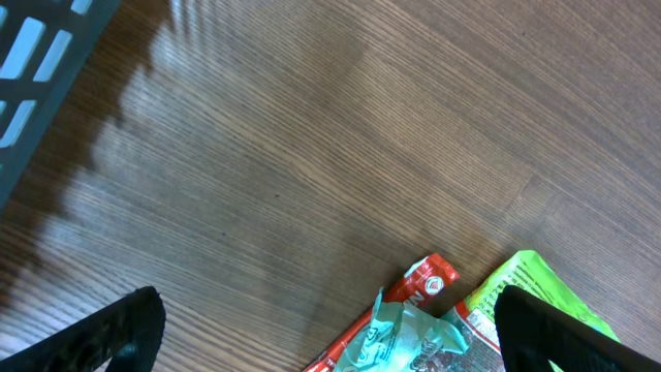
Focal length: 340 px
Depth to the pale green packet at pixel <398, 344>, please. (Unit: inches) Round it.
Maybe 8 inches.
Ignoring left-right and up-down, how far ahead of the fingers along the gripper's pointing direction is the grey basket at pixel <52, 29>? (Unit: inches) Round it.
3 inches more.
what correction lines the end effector up with the grey basket? horizontal and vertical
(Unit: inches) Round it.
Move 5 inches to the left and 3 inches up to align with the grey basket.
